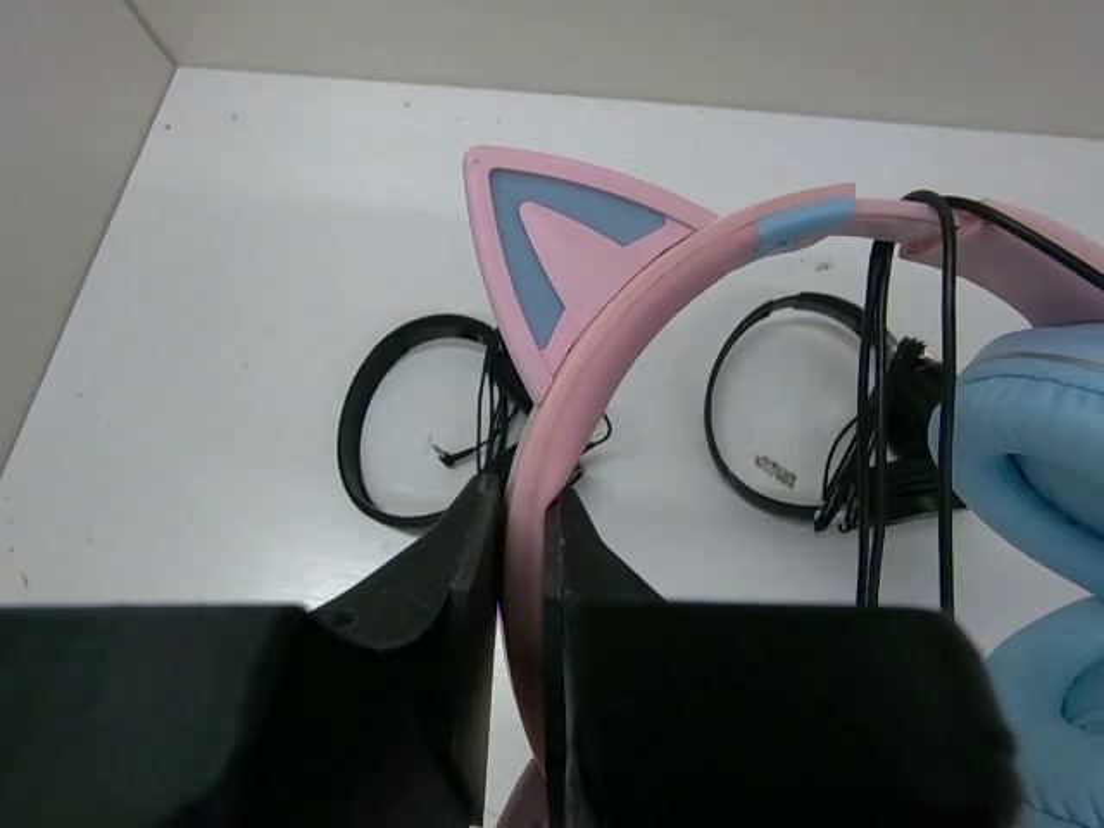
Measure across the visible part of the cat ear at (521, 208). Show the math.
Actual span ≈ 4.1 cm
Edge pixels: (465, 155), (612, 296)
Apparent span = √((612 − 465)² + (296 − 155)²) = 204 px
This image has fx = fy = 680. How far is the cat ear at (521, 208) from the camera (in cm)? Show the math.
Depth = focal length × actual span / apparent span = 680 × 4.1 / 204 = 13.7 cm
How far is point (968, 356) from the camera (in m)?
0.476
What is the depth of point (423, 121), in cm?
56.9
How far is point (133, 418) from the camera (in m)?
0.489
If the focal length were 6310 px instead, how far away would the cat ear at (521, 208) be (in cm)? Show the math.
Depth = focal length × actual span / apparent span = 6310 × 4.1 / 204 = 126.8 cm
